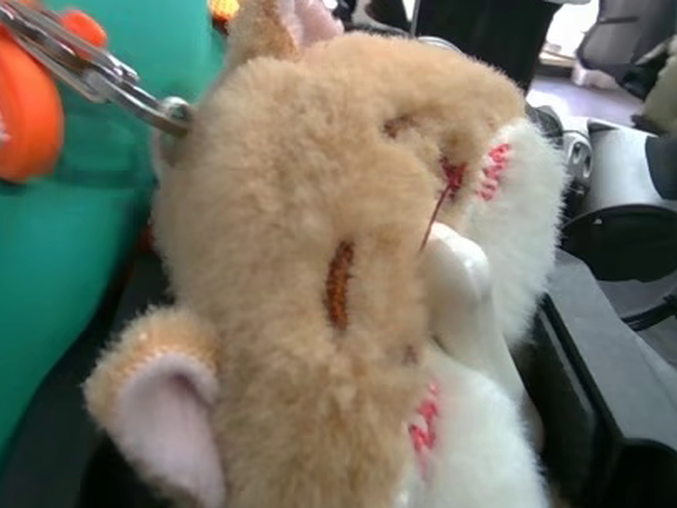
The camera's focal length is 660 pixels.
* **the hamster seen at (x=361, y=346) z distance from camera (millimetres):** 61
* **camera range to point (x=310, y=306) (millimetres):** 61
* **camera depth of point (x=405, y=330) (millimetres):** 63
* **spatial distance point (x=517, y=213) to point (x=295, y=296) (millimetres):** 29
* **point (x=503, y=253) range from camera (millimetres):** 73
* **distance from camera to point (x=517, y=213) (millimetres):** 75
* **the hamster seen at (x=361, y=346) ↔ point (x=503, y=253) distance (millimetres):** 22
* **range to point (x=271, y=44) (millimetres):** 72
